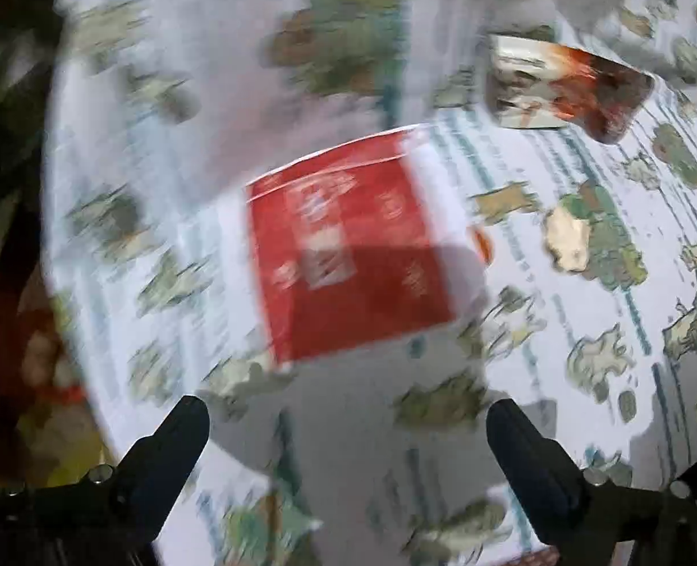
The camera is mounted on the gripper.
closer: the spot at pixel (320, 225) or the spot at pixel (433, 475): The spot at pixel (433, 475)
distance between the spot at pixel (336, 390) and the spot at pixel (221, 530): 10.2 cm
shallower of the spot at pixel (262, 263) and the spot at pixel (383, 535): The spot at pixel (383, 535)
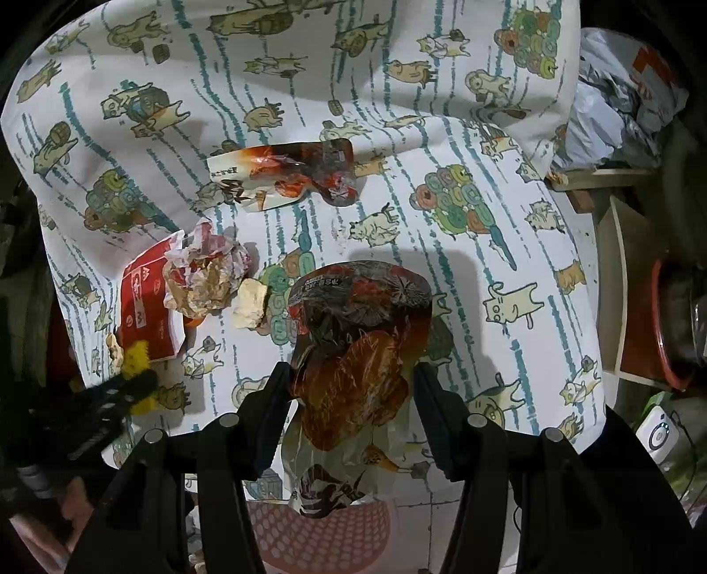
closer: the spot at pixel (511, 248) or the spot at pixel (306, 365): The spot at pixel (306, 365)
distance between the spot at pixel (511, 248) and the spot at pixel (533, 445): 17.1 cm
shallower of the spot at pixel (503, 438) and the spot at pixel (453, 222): The spot at pixel (503, 438)
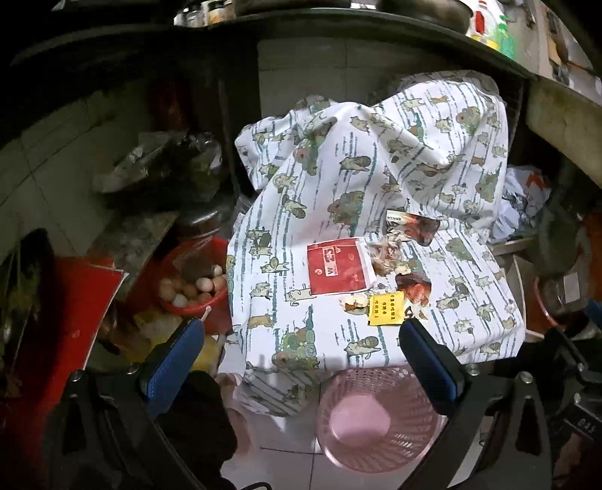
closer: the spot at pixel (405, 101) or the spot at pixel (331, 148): The spot at pixel (331, 148)
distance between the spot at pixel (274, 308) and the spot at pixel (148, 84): 84.7 cm
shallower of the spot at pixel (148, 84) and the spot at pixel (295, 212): The spot at pixel (295, 212)
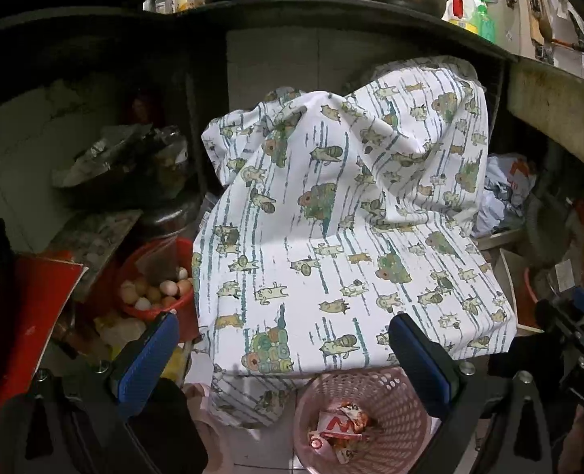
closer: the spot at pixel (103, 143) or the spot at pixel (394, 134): The spot at pixel (394, 134)
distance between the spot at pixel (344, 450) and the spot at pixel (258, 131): 70.8 cm
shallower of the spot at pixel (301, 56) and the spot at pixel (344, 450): The spot at pixel (344, 450)
